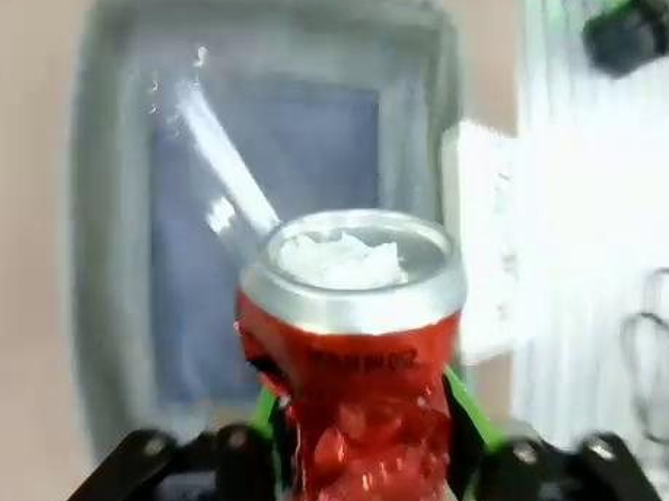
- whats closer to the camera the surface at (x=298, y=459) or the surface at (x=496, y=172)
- the surface at (x=298, y=459)
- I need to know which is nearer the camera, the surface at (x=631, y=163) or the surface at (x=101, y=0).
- the surface at (x=101, y=0)
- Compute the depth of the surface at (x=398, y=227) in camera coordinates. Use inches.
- 4.6 inches
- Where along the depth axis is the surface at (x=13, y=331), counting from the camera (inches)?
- 13.7 inches
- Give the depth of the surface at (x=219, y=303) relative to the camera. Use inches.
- 14.2 inches
